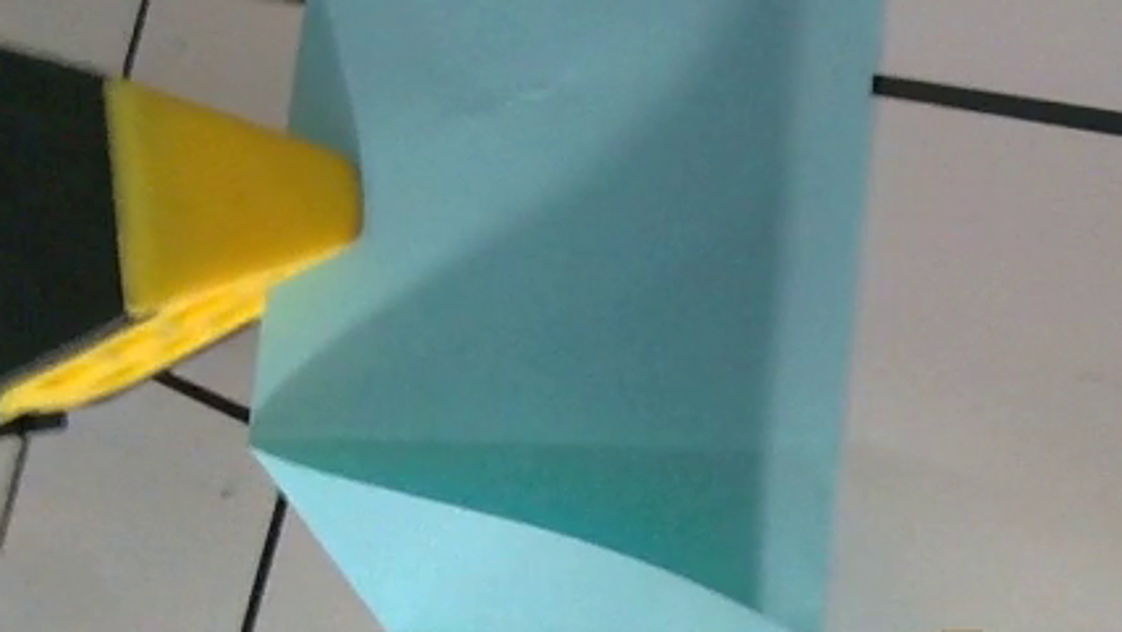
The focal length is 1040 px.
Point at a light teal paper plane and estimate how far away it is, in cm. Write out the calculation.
Location: (546, 413)
Edges: (258, 392), (837, 449)
Size in pixels = √((837 - 258)² + (449 - 392)²) = 582 px
Real size ≈ 9.7 cm
Depth = focal length × real size / size in pixels = 1040 × 9.7 / 582 = 17.3 cm
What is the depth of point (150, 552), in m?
0.252
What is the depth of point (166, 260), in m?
0.147
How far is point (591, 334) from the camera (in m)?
0.183
